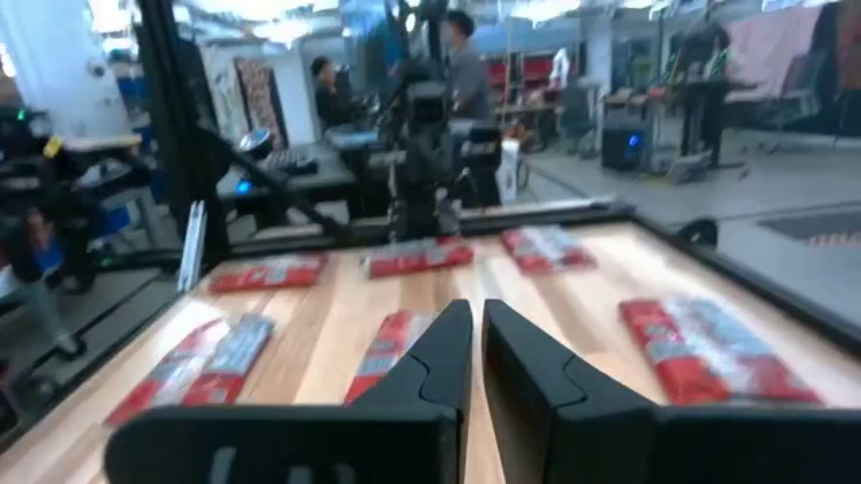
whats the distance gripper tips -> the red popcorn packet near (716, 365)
My estimate: 34.2 centimeters.

